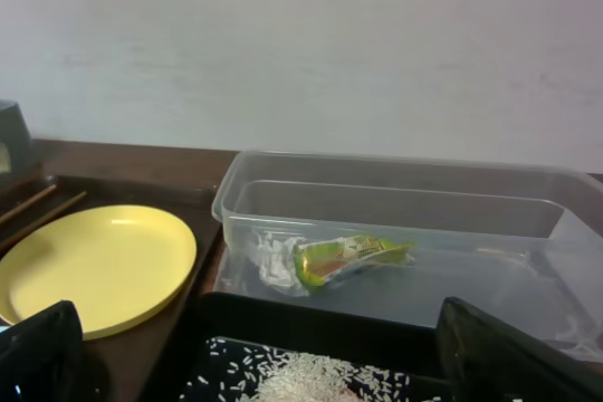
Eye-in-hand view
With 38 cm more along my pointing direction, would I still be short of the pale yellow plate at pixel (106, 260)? nope
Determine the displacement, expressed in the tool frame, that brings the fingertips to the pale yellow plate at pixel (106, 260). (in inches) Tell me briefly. Go 5.8 in left, 5.4 in down and 9.2 in forward.
